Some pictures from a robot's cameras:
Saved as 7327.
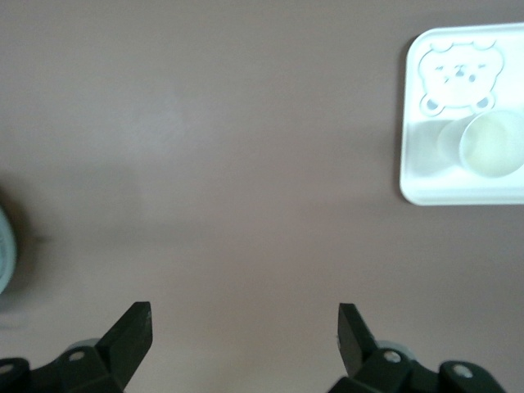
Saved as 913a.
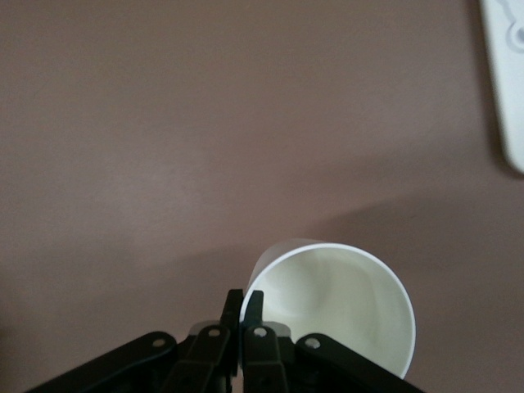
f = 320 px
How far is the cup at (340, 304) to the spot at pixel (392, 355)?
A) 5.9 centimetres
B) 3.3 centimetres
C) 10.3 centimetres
A
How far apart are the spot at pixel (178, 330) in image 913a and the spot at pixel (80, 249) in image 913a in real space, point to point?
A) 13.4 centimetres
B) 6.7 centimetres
A
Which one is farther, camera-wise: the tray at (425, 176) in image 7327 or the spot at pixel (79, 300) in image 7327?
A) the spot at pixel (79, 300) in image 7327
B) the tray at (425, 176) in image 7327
A
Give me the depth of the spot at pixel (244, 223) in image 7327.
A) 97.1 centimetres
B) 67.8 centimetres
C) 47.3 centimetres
C
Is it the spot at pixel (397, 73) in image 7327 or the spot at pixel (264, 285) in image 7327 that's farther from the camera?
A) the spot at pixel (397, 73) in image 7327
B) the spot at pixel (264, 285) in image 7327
B
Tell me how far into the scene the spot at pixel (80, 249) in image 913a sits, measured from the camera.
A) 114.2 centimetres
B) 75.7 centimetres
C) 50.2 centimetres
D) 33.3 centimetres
D
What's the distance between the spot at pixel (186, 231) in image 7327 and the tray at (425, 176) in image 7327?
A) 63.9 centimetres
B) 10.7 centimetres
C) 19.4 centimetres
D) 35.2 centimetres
D
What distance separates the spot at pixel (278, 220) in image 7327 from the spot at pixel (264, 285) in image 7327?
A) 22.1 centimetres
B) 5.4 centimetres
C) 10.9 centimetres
C
